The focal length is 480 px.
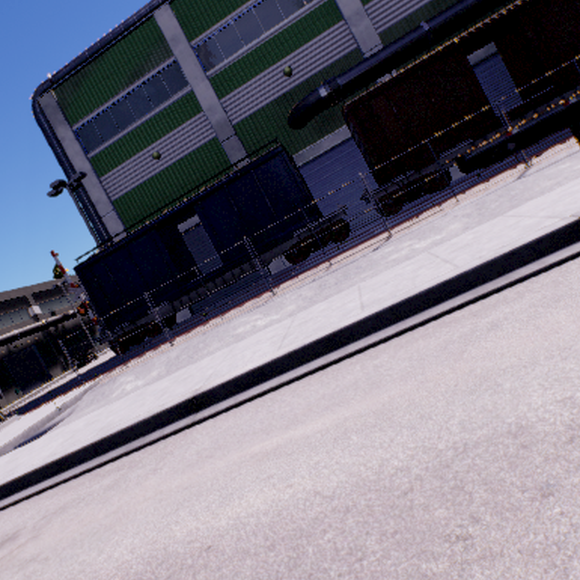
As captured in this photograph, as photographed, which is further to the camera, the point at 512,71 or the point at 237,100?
the point at 237,100

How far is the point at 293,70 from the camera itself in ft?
79.5

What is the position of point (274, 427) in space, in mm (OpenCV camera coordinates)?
(-173, 1320, 4659)

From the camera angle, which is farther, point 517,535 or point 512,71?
point 512,71

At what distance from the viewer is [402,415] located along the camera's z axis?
12.0 feet

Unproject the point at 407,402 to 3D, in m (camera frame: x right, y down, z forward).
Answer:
(0.87, 0.86, 3.83)

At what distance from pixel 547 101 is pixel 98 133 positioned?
21.2 m

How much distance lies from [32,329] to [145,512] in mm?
51517

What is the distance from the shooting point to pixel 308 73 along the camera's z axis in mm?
24184

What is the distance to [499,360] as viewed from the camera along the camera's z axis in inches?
150

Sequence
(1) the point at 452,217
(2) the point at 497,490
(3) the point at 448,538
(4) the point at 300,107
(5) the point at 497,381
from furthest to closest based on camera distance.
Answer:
(4) the point at 300,107, (1) the point at 452,217, (5) the point at 497,381, (2) the point at 497,490, (3) the point at 448,538

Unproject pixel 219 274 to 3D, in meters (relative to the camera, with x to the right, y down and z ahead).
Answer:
(-3.20, -0.67, 20.80)

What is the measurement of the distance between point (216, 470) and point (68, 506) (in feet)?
7.59

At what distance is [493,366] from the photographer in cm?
375

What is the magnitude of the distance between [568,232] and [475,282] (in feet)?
3.45

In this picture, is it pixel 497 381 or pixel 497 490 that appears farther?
pixel 497 381

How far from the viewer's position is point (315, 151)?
2474 cm

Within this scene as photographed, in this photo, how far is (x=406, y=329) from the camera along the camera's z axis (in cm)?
557

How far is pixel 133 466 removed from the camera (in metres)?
5.62

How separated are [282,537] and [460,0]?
2465cm

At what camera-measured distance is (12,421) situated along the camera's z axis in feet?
57.5

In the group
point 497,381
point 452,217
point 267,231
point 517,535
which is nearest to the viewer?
point 517,535

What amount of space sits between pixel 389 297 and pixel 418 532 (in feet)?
13.9
